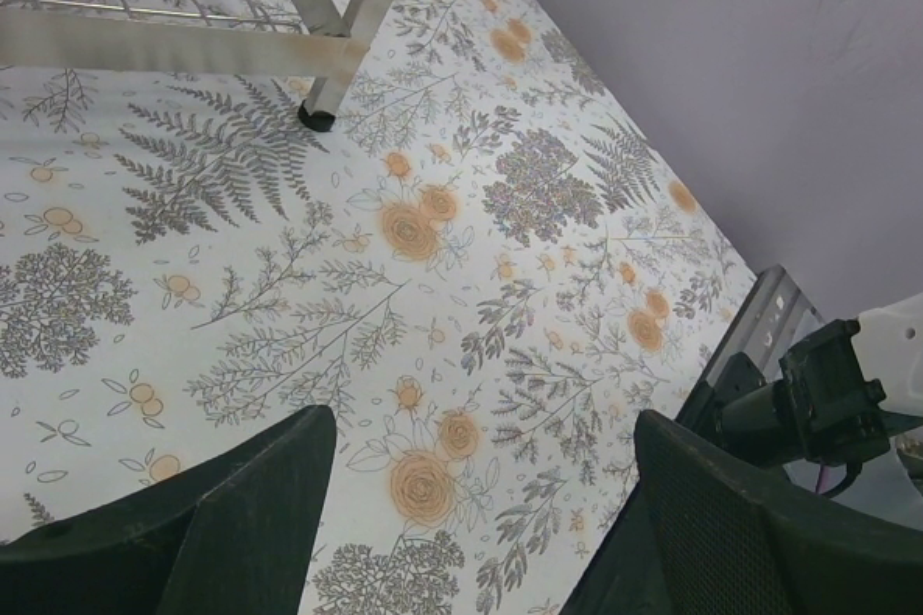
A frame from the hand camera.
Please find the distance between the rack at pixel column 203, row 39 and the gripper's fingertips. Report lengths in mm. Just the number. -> 255
